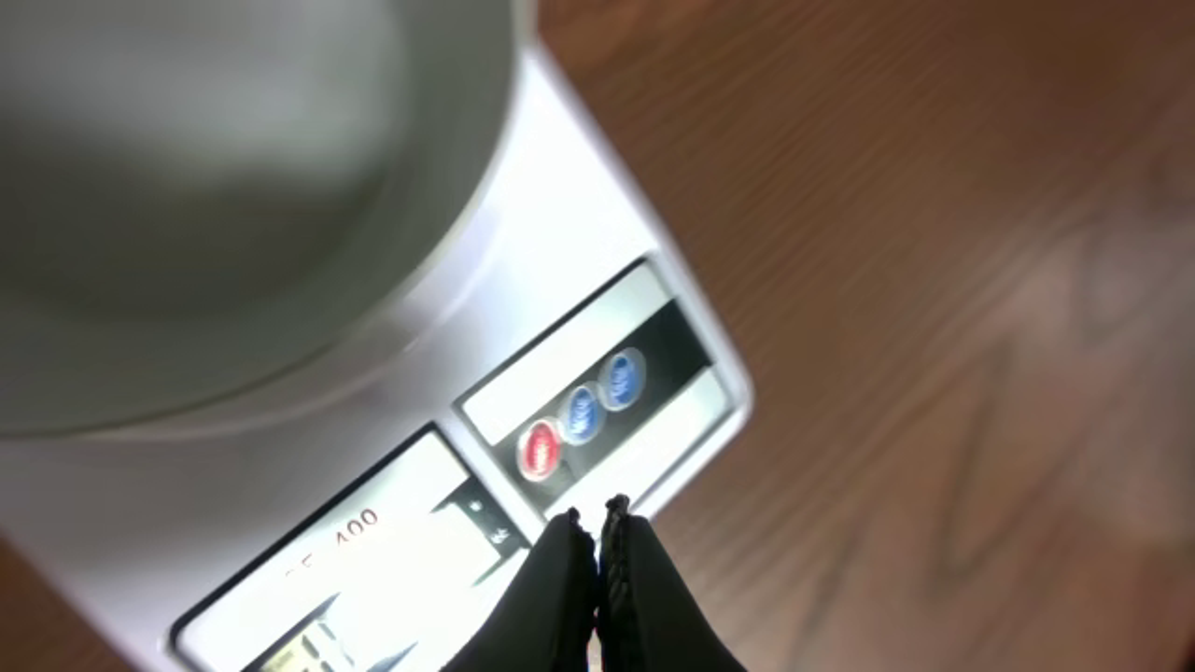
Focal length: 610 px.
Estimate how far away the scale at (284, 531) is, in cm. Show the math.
Physical size ≈ 15.4 cm
Opposite edges: (111, 641), (663, 228)
Size in pixels = sqrt((663 - 111)^2 + (641 - 228)^2) = 689 px
Depth = focal length * physical size / size in pixels = 610 * 15.4 / 689 = 13.6 cm
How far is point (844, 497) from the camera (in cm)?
21.6
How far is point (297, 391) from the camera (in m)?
0.13
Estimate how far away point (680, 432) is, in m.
0.17
